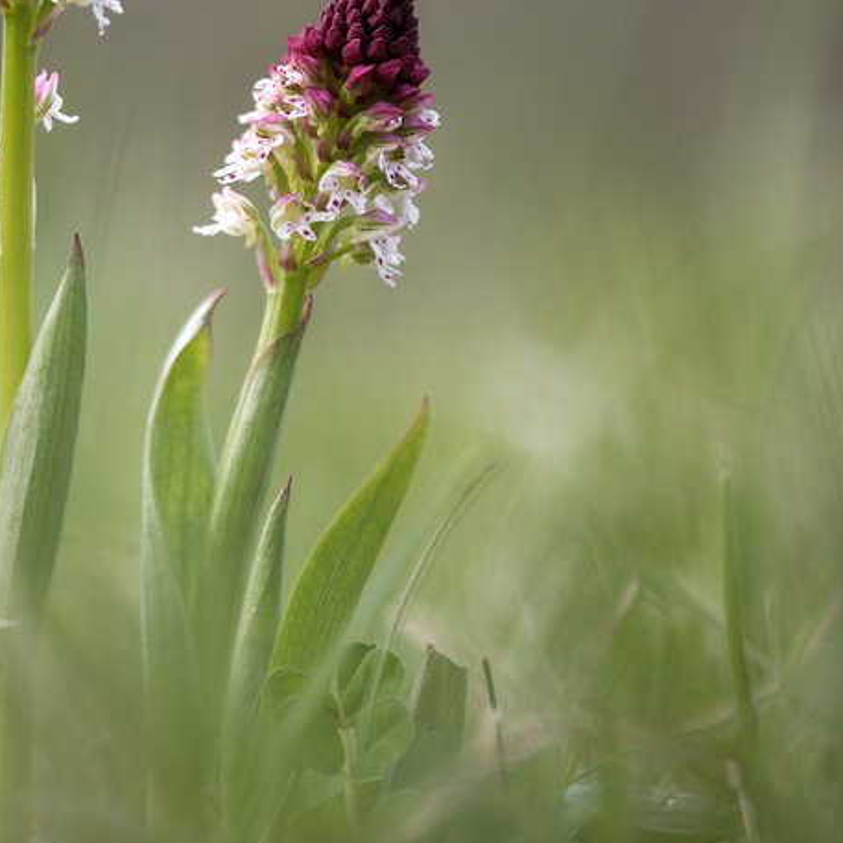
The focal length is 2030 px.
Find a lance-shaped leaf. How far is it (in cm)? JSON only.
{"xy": [178, 550], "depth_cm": 20.4}
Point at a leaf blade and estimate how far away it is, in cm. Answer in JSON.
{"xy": [39, 458], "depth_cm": 19.2}
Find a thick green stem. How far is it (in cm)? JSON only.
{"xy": [11, 368], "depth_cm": 20.3}
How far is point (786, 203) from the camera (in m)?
0.251
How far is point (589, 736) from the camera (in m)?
0.182
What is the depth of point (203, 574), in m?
0.202
